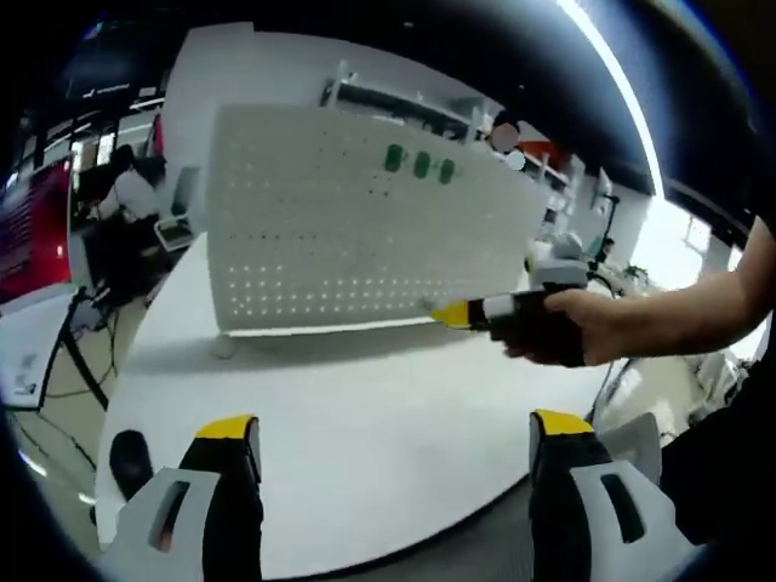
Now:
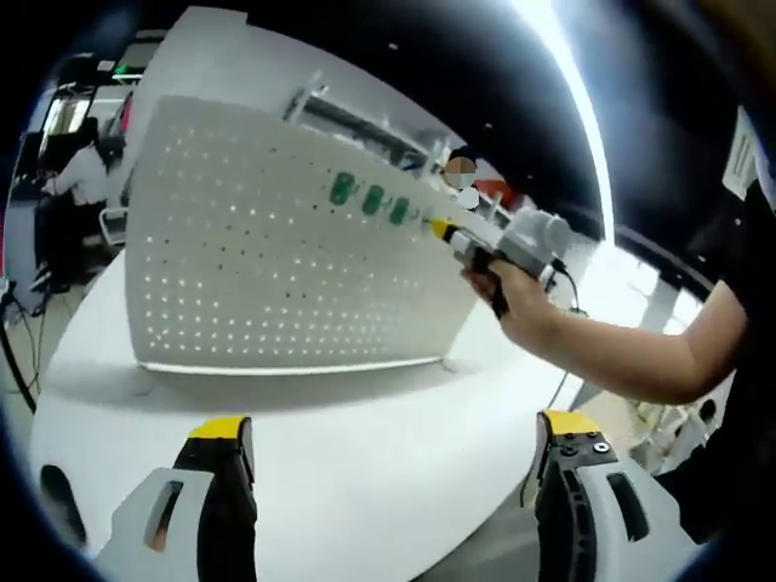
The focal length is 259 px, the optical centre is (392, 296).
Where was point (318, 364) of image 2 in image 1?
[386, 319]
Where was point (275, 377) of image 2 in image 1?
[348, 333]
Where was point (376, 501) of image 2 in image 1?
[439, 436]
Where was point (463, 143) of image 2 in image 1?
[501, 108]
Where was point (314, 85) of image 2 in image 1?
[342, 74]
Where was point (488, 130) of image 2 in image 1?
[522, 91]
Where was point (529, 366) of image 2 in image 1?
hidden
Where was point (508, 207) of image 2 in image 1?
[557, 167]
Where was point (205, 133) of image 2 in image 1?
[263, 129]
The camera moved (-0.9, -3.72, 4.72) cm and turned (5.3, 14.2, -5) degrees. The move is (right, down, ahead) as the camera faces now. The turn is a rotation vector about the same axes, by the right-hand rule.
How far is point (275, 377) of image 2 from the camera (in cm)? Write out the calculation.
Match in image 1: (348, 333)
Lens distortion: too large to triangulate
Depth ≈ 38.9 cm
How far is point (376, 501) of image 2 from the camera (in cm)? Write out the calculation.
Match in image 1: (439, 436)
Lens distortion: too large to triangulate
Depth ≈ 25.2 cm
